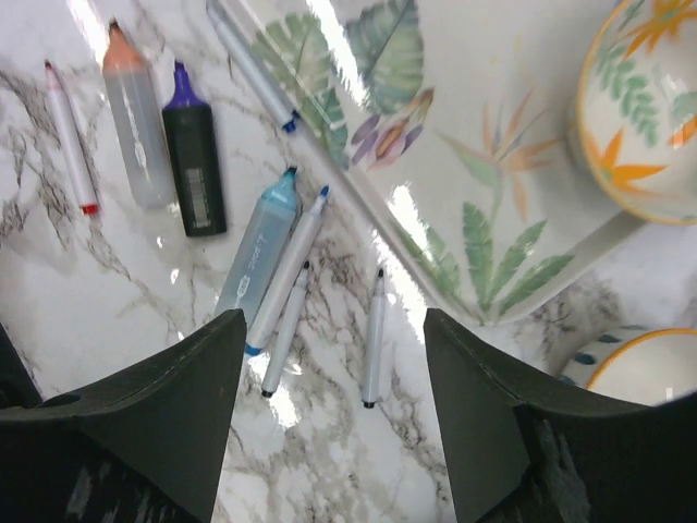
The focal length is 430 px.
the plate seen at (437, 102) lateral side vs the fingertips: right
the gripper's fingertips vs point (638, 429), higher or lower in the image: higher
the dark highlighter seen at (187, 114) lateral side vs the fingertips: left
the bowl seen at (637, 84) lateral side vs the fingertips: right
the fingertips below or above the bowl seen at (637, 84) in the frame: below
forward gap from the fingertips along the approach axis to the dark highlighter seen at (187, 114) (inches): 5.3
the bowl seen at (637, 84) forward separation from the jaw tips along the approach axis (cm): 16.0
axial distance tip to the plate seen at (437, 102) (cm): 15.5
